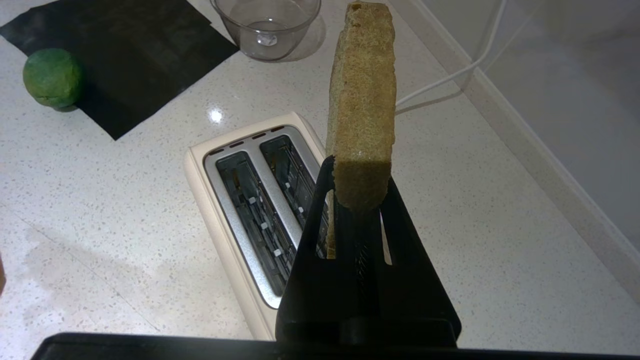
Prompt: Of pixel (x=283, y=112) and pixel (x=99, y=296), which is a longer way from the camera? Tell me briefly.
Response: pixel (x=283, y=112)

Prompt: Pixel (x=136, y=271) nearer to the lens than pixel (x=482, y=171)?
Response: yes

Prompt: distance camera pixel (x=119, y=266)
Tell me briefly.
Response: Roughly 15.1 in.

